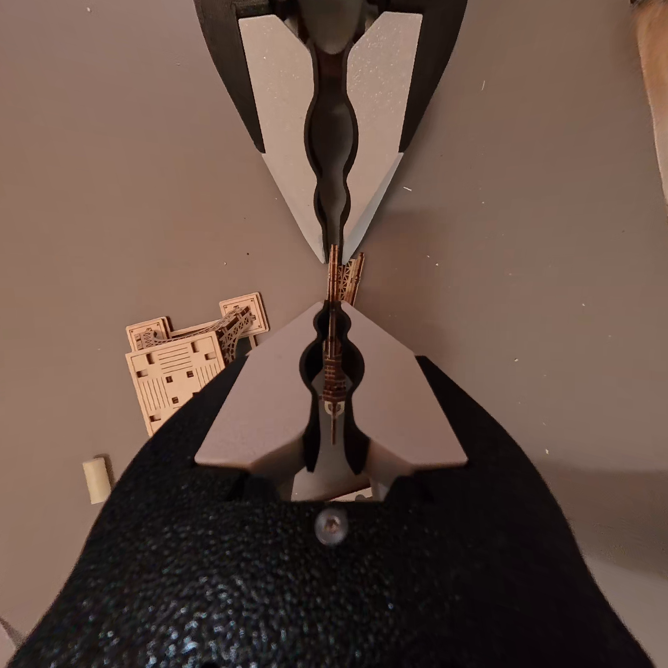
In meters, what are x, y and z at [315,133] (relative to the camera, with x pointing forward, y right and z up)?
(0.174, -0.012, 0.124)

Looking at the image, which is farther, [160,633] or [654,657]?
[654,657]

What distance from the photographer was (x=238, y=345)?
177 mm

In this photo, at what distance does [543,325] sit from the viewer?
0.181 meters

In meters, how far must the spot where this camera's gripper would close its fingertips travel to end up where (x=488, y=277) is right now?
0.105

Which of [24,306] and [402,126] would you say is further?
[24,306]

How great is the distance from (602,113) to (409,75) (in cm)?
16.3

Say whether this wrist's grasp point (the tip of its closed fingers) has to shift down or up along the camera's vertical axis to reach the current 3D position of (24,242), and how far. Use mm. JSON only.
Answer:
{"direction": "up", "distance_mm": 42}

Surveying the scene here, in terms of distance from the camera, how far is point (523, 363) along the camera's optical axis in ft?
0.598

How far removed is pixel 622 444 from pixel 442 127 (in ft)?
0.776

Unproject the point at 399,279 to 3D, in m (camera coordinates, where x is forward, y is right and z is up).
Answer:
(0.179, 0.042, 0.035)

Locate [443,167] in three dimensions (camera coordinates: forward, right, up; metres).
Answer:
(0.176, 0.069, 0.105)

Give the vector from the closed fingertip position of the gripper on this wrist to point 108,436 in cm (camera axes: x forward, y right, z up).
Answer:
(2.5, -14.3, -8.0)

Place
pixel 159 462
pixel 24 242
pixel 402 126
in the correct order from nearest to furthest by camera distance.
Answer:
1. pixel 159 462
2. pixel 402 126
3. pixel 24 242

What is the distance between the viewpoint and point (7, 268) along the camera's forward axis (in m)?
0.172

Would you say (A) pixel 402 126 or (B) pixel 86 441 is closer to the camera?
(A) pixel 402 126

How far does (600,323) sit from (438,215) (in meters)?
0.127

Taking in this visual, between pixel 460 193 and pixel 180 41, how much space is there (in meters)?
0.194

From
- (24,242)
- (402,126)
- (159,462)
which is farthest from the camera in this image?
(24,242)

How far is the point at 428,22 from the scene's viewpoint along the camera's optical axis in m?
0.097

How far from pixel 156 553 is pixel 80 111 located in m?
0.244

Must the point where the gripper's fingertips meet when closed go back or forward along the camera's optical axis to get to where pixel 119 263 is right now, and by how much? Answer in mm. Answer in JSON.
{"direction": "forward", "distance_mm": 21}

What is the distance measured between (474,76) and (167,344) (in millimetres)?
240

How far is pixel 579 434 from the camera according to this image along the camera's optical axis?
184 millimetres

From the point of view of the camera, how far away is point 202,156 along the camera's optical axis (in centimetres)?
17.2

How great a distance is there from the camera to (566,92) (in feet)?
0.576

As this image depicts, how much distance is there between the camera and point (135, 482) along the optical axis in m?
0.060
